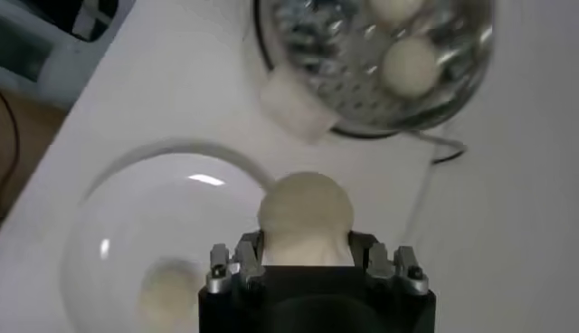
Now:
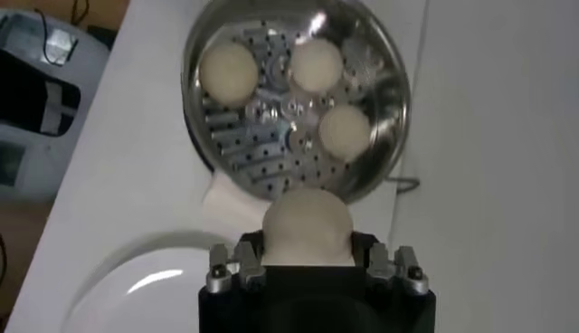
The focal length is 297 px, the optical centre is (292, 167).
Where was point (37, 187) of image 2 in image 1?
[58, 90]
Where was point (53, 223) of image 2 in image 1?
[84, 101]
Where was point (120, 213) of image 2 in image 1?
[153, 108]
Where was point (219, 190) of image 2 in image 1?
[280, 81]
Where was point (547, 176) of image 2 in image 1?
out of view
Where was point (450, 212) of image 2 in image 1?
[480, 194]
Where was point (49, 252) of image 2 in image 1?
[75, 129]
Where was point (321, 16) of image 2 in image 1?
out of view
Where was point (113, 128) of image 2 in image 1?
[162, 18]
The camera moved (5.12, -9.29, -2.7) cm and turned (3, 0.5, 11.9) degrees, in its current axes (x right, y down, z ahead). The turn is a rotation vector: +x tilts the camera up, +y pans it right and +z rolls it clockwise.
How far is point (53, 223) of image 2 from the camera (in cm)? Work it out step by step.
Match in image 1: (84, 101)
Lens distortion: small
Corrected for the turn = (84, 101) rotated by (-3, -0.5, -11.9) degrees = (74, 161)
Parallax in y = 161 - 223 = -62 px
Pixels from centre = 161 - 167 = -6 px
Depth = (focal length × move down - pixels from centre × move ahead) / parallax = (297 × (-9.29) - (-6) × (-2.7)) / (-62) = (-2759.13 - 16.2) / (-62) = -2775.33 / (-62) = 44.8 cm
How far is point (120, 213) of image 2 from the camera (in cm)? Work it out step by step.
Match in image 1: (153, 108)
Lens distortion: small
Corrected for the turn = (153, 108) rotated by (-3, -0.5, -11.9) degrees = (143, 154)
Parallax in y = 154 - 213 = -59 px
Pixels from centre = 154 - 167 = -13 px
Depth = (focal length × move down - pixels from centre × move ahead) / parallax = (297 × (-9.29) - (-13) × (-2.7)) / (-59) = (-2759.13 - 35.1) / (-59) = -2794.23 / (-59) = 47.4 cm
